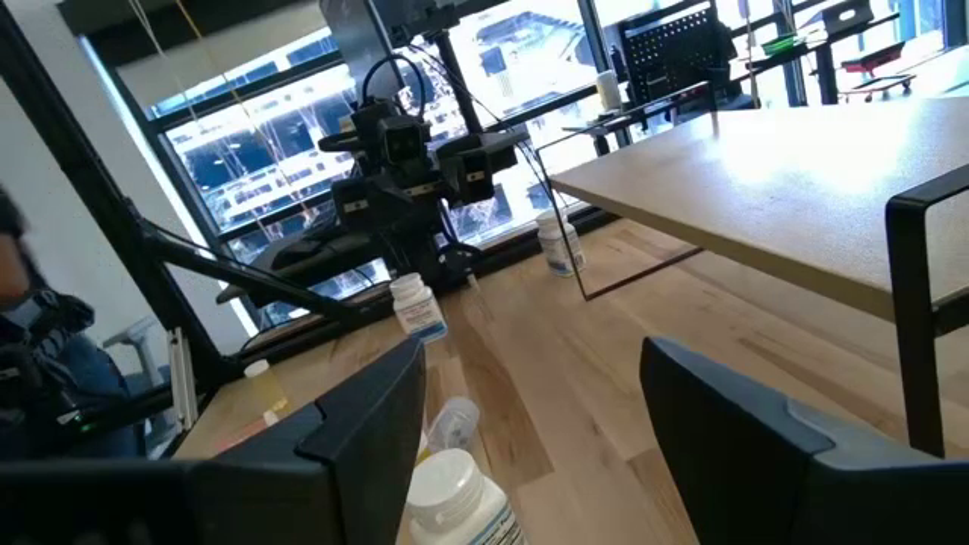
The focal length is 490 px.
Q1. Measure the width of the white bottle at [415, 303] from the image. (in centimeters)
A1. Looks like 4.8 cm.

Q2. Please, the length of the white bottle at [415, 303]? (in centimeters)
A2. Best guess, 8.9 cm.

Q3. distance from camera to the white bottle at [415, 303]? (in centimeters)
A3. Estimated at 59.9 cm.

